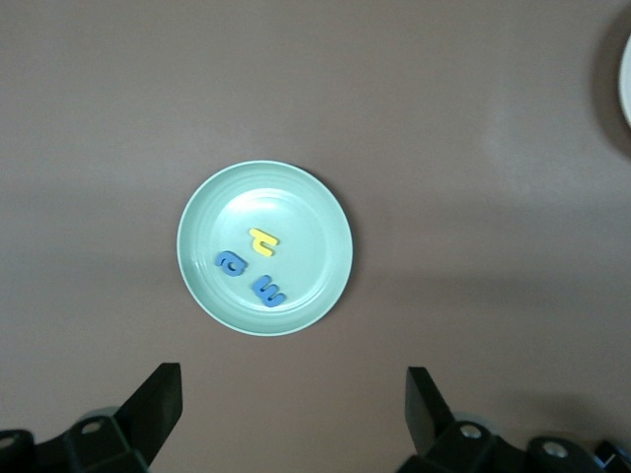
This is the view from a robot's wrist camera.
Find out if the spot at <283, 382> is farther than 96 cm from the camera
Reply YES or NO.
NO
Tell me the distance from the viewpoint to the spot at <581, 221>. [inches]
The spot at <581, 221> sits about 17 in away.
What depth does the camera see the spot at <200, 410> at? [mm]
It's 490 mm away.
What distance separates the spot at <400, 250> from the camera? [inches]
Around 17 in.
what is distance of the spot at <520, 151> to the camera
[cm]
Maybe 42 cm.
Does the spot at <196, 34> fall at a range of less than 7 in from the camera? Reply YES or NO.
NO
